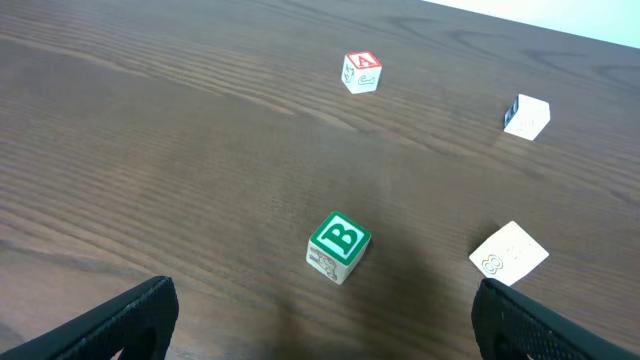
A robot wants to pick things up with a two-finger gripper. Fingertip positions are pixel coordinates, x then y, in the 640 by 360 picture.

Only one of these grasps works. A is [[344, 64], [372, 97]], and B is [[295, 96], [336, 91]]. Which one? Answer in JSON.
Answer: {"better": "A", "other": "misses"}

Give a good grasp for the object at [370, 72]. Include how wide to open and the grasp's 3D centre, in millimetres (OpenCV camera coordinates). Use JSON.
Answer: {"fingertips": [[344, 87], [381, 83]], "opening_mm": 43, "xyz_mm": [43, -101, 346]}

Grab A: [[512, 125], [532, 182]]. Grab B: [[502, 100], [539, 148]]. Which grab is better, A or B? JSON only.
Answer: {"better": "B", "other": "finger_hits_object"}

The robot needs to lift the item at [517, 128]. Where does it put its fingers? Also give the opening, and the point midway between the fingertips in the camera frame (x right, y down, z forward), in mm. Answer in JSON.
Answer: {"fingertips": [[495, 115], [546, 131]], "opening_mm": 52, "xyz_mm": [206, -59, 335]}

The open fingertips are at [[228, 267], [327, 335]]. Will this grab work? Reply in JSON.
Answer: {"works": false, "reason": "misses"}

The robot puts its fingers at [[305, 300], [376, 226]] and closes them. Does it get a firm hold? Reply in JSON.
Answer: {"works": true}

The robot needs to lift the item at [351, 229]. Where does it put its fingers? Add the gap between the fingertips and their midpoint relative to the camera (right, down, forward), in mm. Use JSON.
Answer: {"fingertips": [[305, 231], [368, 277]], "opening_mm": 53, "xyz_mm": [9, 50, 222]}

